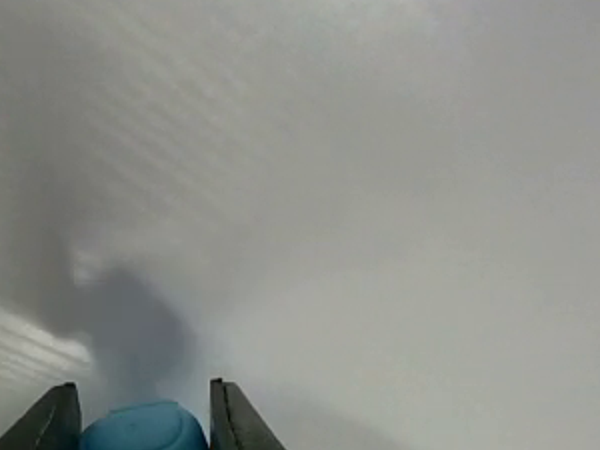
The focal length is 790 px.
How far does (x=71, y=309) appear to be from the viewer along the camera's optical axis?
15.3 cm

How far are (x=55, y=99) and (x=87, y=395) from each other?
0.065 meters

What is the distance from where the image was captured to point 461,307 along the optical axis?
17.8 centimetres

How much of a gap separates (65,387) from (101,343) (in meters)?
0.027

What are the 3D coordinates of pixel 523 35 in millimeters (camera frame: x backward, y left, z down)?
(-153, -39, -34)

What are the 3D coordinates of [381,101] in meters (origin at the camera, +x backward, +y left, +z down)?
(-0.152, -0.014, -0.022)

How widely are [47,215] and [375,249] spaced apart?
66mm

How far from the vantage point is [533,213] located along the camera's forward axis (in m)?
0.172

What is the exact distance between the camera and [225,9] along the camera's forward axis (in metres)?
0.136

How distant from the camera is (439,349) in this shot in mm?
182

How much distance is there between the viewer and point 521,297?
18.1 centimetres

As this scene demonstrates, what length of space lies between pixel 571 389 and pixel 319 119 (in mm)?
97

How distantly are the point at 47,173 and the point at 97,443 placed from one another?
0.049 m

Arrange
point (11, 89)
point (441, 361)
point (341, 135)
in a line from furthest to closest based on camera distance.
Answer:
point (441, 361) → point (341, 135) → point (11, 89)

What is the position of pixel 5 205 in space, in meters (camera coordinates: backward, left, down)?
(-0.140, 0.054, -0.004)

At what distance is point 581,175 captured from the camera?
170mm

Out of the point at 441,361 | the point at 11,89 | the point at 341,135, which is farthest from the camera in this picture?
the point at 441,361

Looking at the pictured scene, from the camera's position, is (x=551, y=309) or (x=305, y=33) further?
(x=551, y=309)

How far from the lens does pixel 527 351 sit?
18.8cm

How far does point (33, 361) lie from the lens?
15.6 cm

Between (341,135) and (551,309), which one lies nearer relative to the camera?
(341,135)

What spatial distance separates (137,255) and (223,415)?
4.6 cm

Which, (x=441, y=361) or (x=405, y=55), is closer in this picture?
(x=405, y=55)
